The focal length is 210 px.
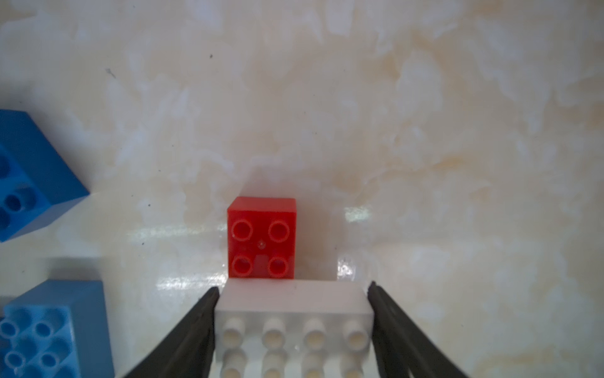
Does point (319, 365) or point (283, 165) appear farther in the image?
point (283, 165)

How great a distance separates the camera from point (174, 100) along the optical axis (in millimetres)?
107

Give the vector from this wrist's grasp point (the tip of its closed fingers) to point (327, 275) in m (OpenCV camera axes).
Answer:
(0.018, 0.000, 0.028)

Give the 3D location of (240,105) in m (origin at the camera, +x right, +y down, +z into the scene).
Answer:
(-0.028, -0.037, 0.108)

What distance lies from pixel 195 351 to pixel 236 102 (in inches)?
3.91

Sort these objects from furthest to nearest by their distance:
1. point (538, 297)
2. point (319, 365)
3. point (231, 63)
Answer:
point (538, 297) > point (231, 63) > point (319, 365)

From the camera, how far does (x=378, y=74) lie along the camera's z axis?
0.107m

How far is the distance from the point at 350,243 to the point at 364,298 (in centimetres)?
3.8

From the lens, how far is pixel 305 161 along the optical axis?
4.45 inches

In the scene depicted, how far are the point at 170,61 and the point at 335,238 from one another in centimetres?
12.1

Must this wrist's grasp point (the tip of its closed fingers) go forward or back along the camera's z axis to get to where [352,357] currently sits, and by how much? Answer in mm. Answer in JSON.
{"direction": "back", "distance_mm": 17}

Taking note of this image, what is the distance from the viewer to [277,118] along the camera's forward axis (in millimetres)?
109

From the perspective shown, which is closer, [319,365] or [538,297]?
[319,365]

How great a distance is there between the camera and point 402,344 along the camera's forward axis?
0.068 m

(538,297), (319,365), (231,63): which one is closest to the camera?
(319,365)

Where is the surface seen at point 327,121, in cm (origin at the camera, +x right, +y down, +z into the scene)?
(1.7, -3.0, 11.0)

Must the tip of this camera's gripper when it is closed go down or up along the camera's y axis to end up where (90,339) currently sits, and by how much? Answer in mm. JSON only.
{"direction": "down", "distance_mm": 29}

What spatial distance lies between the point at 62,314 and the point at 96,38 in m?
0.127

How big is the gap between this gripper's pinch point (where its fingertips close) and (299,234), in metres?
0.034

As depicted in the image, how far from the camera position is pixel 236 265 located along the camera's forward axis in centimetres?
9.6

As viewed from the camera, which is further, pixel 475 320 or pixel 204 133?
pixel 475 320

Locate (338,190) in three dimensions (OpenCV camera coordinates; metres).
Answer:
(0.024, 0.004, 0.116)

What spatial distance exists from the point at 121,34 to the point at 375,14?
12.4cm

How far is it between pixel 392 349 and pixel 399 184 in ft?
0.235

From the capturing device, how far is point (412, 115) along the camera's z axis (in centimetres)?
11.0

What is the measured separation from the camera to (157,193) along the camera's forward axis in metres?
0.114

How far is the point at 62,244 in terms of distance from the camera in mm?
118
